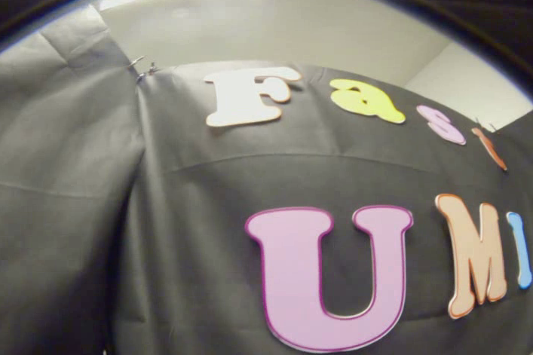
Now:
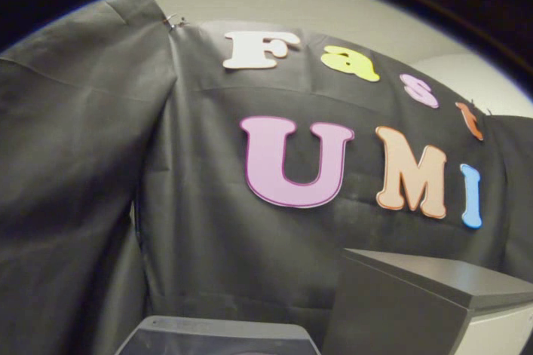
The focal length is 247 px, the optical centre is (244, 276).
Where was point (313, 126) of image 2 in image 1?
[356, 214]
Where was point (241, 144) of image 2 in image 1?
[251, 260]
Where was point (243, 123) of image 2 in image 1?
[251, 224]
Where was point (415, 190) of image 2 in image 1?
[482, 275]
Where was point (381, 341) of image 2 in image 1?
out of view
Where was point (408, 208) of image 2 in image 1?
[478, 303]
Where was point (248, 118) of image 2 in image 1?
[258, 215]
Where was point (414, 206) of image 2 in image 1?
[482, 297]
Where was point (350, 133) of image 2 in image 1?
[408, 217]
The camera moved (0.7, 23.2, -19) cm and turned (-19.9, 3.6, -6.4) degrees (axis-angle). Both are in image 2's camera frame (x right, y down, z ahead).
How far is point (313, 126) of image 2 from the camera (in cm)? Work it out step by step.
In image 1: (356, 214)
Lens distortion: too large to triangulate
Depth by eye ≈ 53.3 cm
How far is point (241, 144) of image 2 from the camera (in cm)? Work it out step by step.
In image 1: (251, 260)
Lens distortion: too large to triangulate
Depth by eye ≈ 57.6 cm
